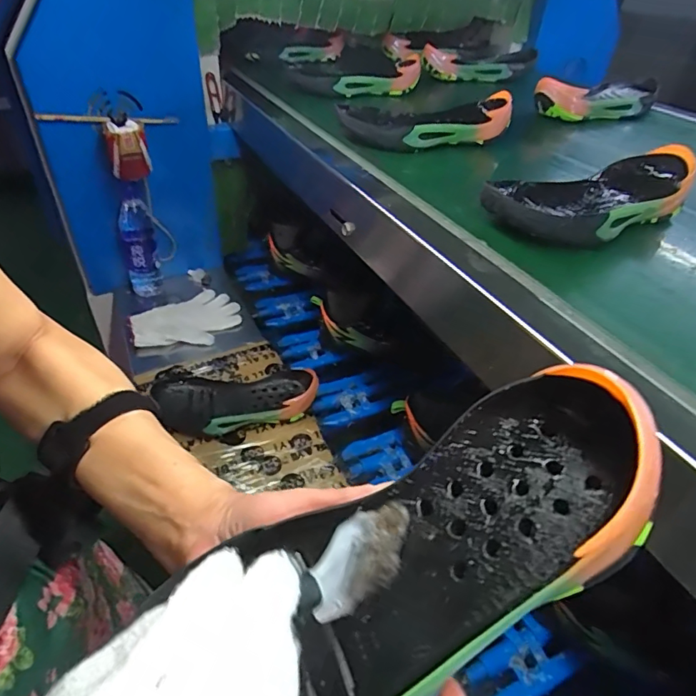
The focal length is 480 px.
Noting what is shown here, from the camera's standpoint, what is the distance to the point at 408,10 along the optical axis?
3.057ft

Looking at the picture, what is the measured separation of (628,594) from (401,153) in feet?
1.852

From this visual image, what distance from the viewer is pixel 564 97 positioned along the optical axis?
0.731 m

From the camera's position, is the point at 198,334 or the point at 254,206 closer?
the point at 198,334

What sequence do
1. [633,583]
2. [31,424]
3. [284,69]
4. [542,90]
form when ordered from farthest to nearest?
[284,69], [542,90], [633,583], [31,424]

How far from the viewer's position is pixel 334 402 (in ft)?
2.746

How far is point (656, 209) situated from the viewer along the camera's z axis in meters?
0.487

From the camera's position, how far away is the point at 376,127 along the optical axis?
0.614 m

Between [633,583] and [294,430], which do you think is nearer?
[633,583]

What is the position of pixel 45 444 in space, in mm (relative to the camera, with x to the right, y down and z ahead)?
(-203, 64, 323)

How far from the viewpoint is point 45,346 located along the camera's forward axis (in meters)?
0.342

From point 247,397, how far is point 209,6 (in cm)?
67.3

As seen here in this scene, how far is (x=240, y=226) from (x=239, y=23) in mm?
415

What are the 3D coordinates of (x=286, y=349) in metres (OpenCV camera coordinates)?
(-0.119, 0.000, 0.928)

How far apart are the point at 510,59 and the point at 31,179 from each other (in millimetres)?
956

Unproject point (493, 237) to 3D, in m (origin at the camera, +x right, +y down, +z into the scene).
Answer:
(0.140, -0.108, 0.467)

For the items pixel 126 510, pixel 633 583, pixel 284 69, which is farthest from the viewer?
pixel 284 69

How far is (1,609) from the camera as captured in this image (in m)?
0.285

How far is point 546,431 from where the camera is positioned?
238 millimetres

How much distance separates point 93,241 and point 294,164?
1.623ft

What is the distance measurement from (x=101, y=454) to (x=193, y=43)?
76.8 centimetres

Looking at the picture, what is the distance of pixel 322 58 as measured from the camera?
3.378ft

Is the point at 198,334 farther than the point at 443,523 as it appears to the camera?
Yes
